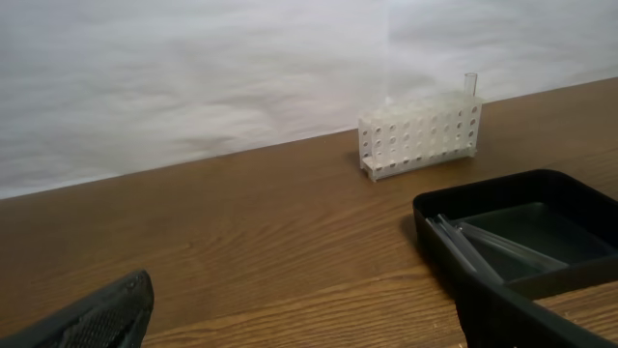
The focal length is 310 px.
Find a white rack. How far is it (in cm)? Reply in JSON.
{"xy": [421, 137], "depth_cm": 46.8}
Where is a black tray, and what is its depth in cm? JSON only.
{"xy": [484, 189], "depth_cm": 36.3}
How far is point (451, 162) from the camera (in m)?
0.49
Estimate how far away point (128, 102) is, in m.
0.56
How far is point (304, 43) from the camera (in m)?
0.56
